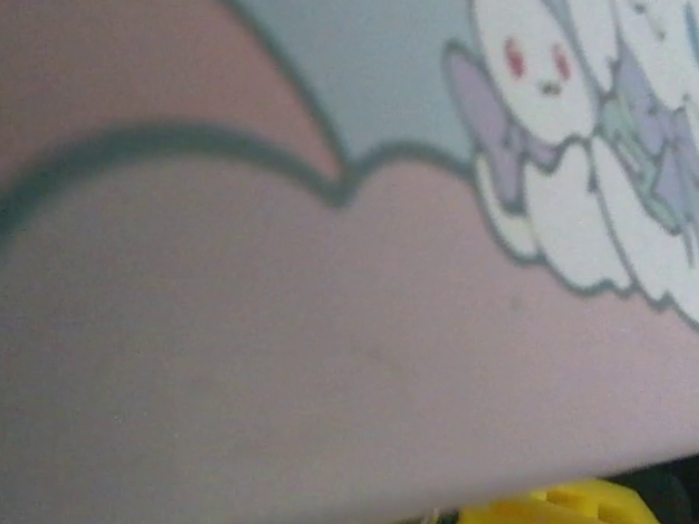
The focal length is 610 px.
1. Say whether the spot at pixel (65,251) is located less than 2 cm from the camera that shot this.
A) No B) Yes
A
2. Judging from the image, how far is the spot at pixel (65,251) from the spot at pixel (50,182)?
0.5 cm
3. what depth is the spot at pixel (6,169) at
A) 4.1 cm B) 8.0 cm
A
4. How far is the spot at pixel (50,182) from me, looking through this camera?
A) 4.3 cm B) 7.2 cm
A
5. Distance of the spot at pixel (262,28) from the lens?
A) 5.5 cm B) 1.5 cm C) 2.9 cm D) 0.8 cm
A
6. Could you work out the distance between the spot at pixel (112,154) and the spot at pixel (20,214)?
0.8 cm
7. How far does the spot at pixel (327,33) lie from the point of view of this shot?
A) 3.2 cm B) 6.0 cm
B
